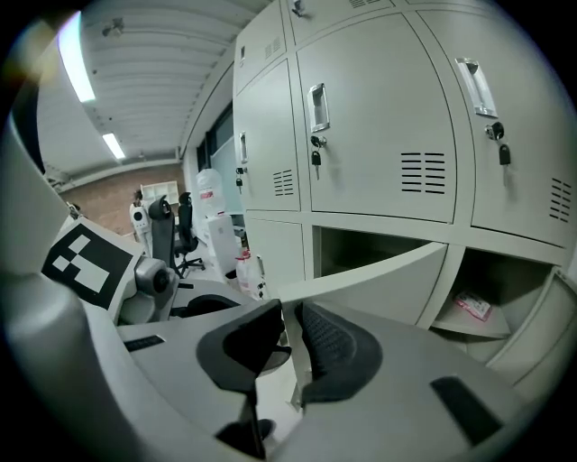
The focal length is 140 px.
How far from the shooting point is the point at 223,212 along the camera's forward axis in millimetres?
1494

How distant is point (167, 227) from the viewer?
2.760ft

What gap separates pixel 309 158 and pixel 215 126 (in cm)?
329.9

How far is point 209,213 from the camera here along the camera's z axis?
140.3 centimetres

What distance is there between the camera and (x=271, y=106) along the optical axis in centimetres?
29.6

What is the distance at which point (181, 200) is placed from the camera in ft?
5.729

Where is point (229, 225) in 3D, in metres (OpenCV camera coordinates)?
(-0.716, -0.077, 1.523)

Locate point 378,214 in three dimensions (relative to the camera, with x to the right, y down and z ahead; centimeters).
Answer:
(15.5, -3.1, 21.6)

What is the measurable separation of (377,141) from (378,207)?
115 mm

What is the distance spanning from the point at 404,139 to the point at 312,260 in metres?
0.320

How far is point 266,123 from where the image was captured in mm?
328

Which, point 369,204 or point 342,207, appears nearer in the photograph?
point 369,204

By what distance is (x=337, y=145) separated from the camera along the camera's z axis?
228 mm

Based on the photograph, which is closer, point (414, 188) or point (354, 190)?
point (414, 188)

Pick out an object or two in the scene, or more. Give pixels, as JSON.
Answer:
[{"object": "small packet", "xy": [473, 308]}]

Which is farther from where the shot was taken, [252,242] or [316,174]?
[252,242]

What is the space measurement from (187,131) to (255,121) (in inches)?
147.63

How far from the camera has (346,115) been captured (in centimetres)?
19.6
